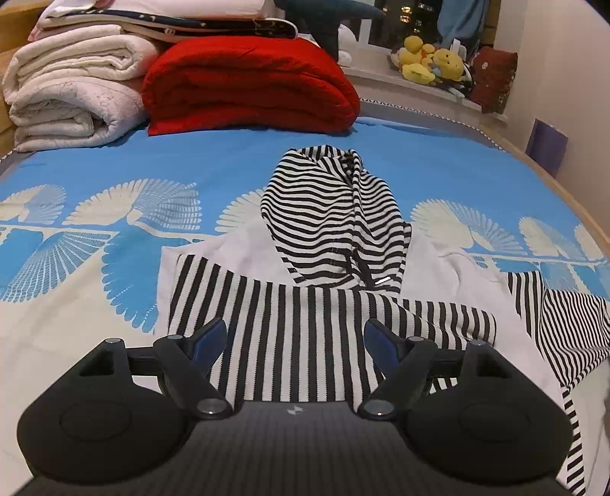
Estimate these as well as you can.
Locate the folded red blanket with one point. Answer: <248, 84>
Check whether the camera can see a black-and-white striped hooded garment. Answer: Yes.
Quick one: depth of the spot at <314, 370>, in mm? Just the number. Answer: 248
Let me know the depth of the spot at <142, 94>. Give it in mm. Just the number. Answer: 556
